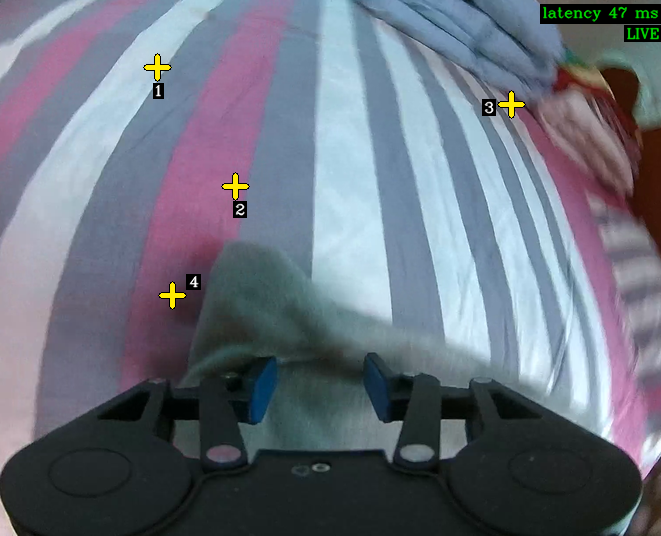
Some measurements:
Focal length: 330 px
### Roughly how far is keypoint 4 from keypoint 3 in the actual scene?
69.9 centimetres

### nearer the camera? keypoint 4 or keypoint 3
Keypoint 4

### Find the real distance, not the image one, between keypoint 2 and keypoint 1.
14.5 centimetres

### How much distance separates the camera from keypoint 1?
20.3 centimetres

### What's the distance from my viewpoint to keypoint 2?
18.3 centimetres

